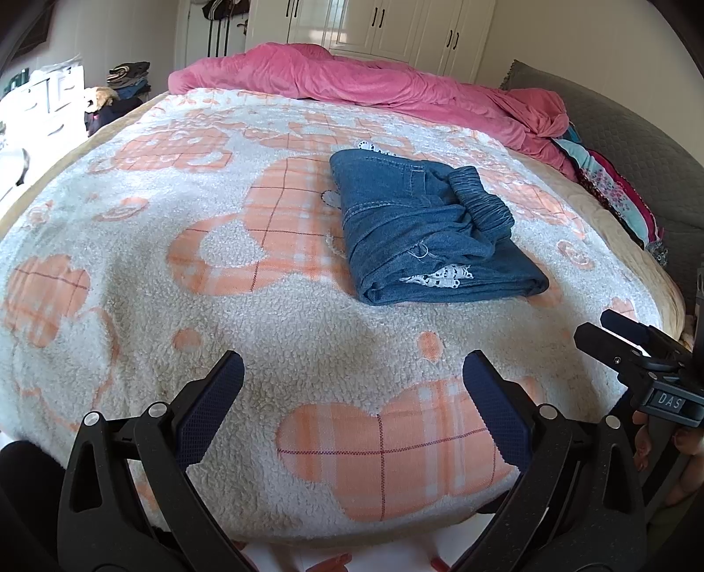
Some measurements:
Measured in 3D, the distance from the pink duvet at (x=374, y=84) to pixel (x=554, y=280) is 30.0 inches.
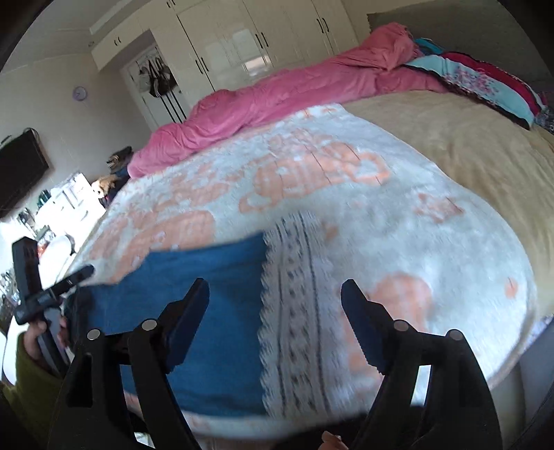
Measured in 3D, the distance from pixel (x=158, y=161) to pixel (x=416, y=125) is 38.6 inches.
